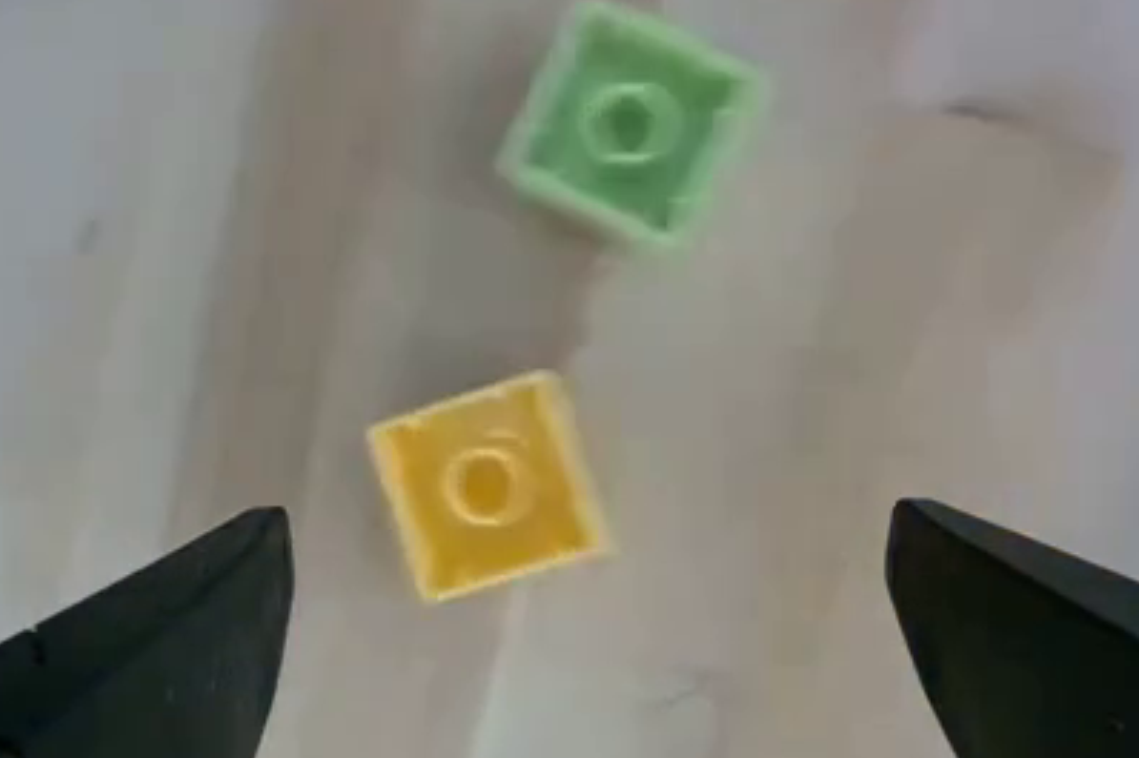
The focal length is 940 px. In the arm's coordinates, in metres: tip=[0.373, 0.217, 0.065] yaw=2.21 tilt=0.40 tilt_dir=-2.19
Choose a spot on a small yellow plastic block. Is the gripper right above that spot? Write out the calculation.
Small yellow plastic block: pixel (487, 487)
Spot straight below the gripper: (627, 501)
Gap right in the picture ≈ -0.023 m
Gap up in the picture ≈ 0.004 m
Picture right, in the arm's axes = (cos(yaw), sin(yaw)) = (cos(2.21), sin(2.21)) = (-0.597, 0.803)
Picture up, in the arm's axes = (-sin(yaw), cos(yaw)) = (-0.803, -0.597)
Move = gap right × picture right + gap up × picture up = -0.023 × (-0.597, 0.803) + 0.004 × (-0.803, -0.597) = (0.011, -0.021) m
New position = tip + move = (0.373, 0.217) + (0.011, -0.021) = (0.384, 0.196) m
Length of the move = √(0.011² + (-0.021)²) = 0.024 m
Lined up (within 0.02 m)? 0.024 ≥ 0.02, so no
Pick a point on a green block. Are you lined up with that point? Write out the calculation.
Green block: pixel (639, 107)
Spot straight below the gripper: (627, 501)
Gap right in the picture ≈ 0.002 m
Gap up in the picture ≈ 0.068 m
Picture right, in the arm's axes = (cos(yaw), sin(yaw)) = (cos(2.21), sin(2.21)) = (-0.597, 0.803)
Picture up, in the arm's axes = (-sin(yaw), cos(yaw)) = (-0.803, -0.597)
Move = gap right × picture right + gap up × picture up = 0.002 × (-0.597, 0.803) + 0.068 × (-0.803, -0.597) = (-0.056, -0.039) m
New position = tip + move = (0.373, 0.217) + (-0.056, -0.039) = (0.317, 0.178) m
Length of the move = √((-0.056)² + (-0.039)²) = 0.068 m
Lined up (within 0.02 m)? 0.068 ≥ 0.02, so no
